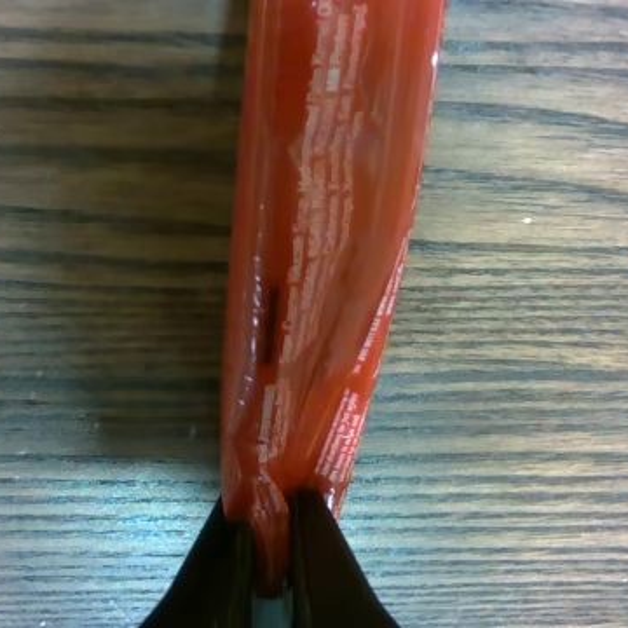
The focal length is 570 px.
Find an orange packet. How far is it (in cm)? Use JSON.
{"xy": [344, 53], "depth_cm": 7.3}
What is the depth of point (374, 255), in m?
0.08
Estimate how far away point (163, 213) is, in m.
0.08
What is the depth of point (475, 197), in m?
0.09
